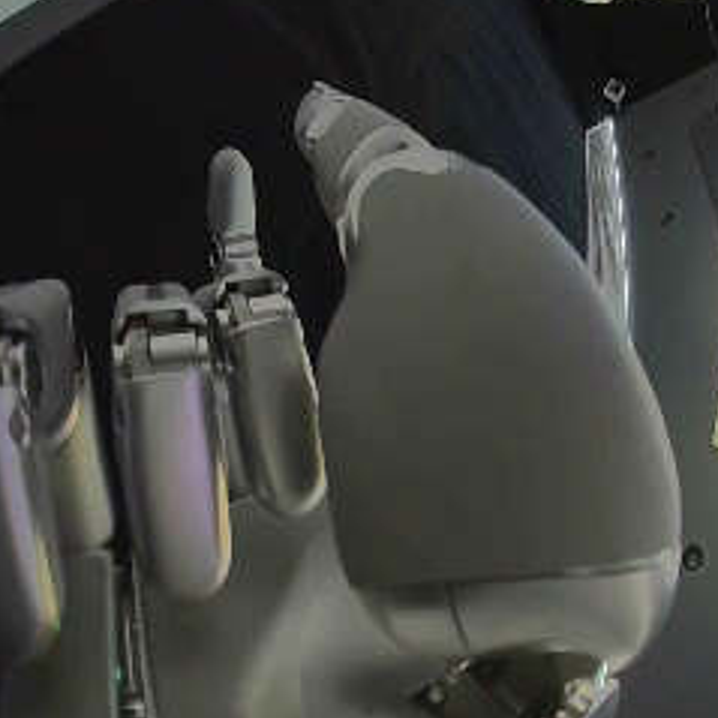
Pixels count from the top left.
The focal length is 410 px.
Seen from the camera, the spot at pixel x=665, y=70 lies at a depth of 2.3m.
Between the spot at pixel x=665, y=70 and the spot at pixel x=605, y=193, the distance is 1.0m.
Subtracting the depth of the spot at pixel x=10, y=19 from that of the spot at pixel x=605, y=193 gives 2.4m.
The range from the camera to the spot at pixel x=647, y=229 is 2.1m.
